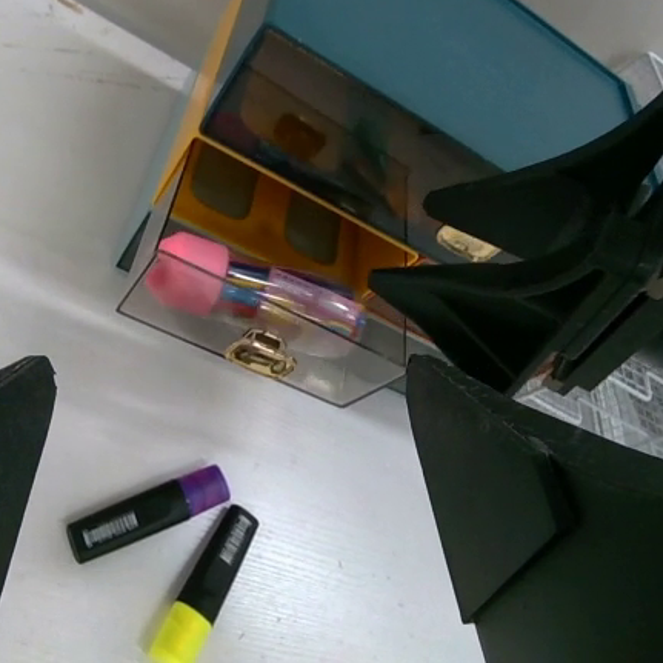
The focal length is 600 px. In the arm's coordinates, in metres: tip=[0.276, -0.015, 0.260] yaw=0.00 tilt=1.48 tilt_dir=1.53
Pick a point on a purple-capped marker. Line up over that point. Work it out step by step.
Purple-capped marker: pixel (145, 513)
Where the gripper would land: (27, 551)
Gap right in the image ≈ 0.063 m
Gap up in the image ≈ 0.026 m
Image right, in the arm's axes = (cos(yaw), sin(yaw)) = (cos(0.00), sin(0.00)) = (1.000, 0.000)
Image up, in the arm's axes = (-sin(yaw), cos(yaw)) = (0.000, 1.000)
Move = gap right * image right + gap up * image up = 0.063 * (1.000, 0.000) + 0.026 * (0.000, 1.000) = (0.063, 0.026) m
Goal = tip + move = (0.276, -0.015) + (0.063, 0.026) = (0.339, 0.011) m
Distance to move = sqrt(0.063^2 + 0.026^2) = 0.068 m
Already lined up (within 0.02 m)? 0.068 >= 0.02, so no
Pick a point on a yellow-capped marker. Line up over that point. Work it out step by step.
Yellow-capped marker: pixel (202, 588)
Where the gripper would land: (27, 551)
Gap right in the image ≈ 0.103 m
Gap up in the image ≈ -0.014 m
Image right, in the arm's axes = (cos(yaw), sin(yaw)) = (cos(0.00), sin(0.00)) = (1.000, 0.000)
Image up, in the arm's axes = (-sin(yaw), cos(yaw)) = (0.000, 1.000)
Move = gap right * image right + gap up * image up = 0.103 * (1.000, 0.000) + (-0.014) * (0.000, 1.000) = (0.103, -0.014) m
Goal = tip + move = (0.276, -0.015) + (0.103, -0.014) = (0.379, -0.029) m
Distance to move = sqrt(0.103^2 + (-0.014)^2) = 0.104 m
Already lined up (within 0.02 m)? 0.104 >= 0.02, so no
